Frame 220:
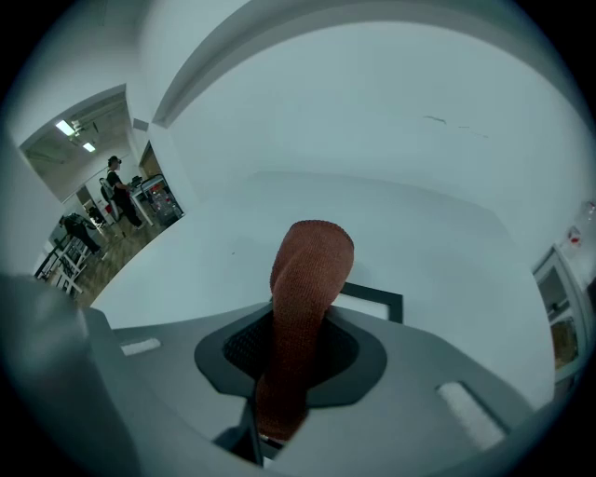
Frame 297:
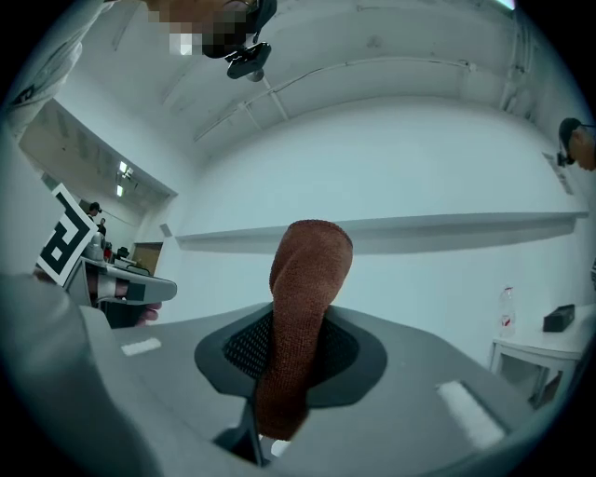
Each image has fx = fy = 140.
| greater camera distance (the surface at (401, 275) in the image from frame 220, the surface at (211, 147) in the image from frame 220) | the surface at (211, 147) in the image from frame 220 |
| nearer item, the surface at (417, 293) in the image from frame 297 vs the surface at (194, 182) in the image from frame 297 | the surface at (417, 293) in the image from frame 297 |
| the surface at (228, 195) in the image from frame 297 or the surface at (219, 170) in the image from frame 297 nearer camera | the surface at (228, 195) in the image from frame 297 |
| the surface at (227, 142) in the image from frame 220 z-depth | 734 millimetres |
